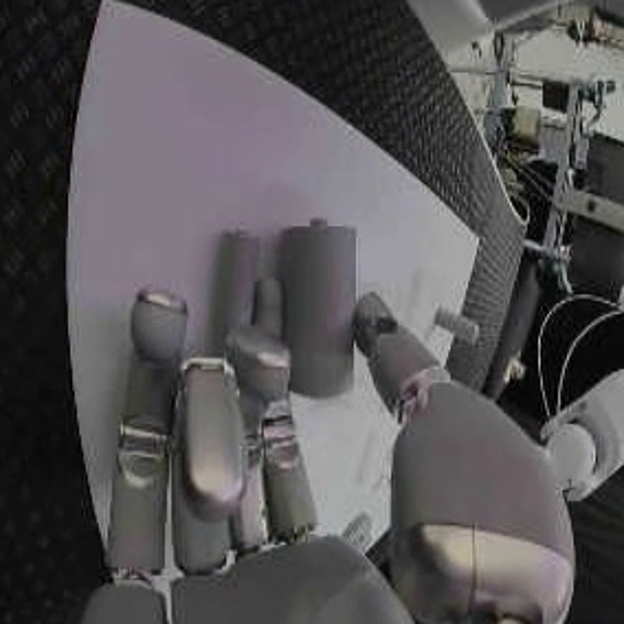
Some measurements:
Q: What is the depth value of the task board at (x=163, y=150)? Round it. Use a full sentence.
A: Looking through the camera, the task board at (x=163, y=150) is about 9 centimetres away.
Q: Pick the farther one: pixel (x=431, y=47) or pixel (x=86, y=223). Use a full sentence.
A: Of pixel (x=431, y=47) and pixel (x=86, y=223), the camera is farther from pixel (x=431, y=47).
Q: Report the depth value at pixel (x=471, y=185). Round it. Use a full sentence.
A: From the lens, pixel (x=471, y=185) is about 29 centimetres away.
